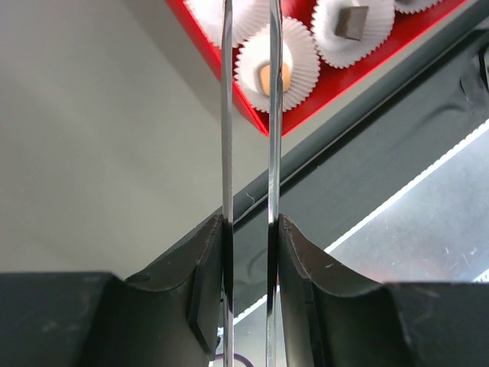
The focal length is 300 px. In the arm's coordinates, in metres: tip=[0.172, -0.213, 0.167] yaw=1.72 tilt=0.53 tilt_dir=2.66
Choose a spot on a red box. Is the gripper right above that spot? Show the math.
Red box: at (335, 82)
Going straight down, the gripper lands at: (199, 136)
Error right in the image ≈ 0.114 m
Error up in the image ≈ 0.049 m
Image right, in the arm's axes = (cos(yaw), sin(yaw)) = (cos(1.72), sin(1.72)) = (-0.149, 0.989)
Image up, in the arm's axes = (-sin(yaw), cos(yaw)) = (-0.989, -0.149)
Move = error right · image right + error up · image up = 0.114 · (-0.149, 0.989) + 0.049 · (-0.989, -0.149) = (-0.065, 0.105) m
Target = tip + move = (0.172, -0.213) + (-0.065, 0.105) = (0.107, -0.108) m
Length of the move = √((-0.065)² + 0.105²) = 0.123 m
Lined up (within 0.02 m)? 0.123 ≥ 0.02, so no
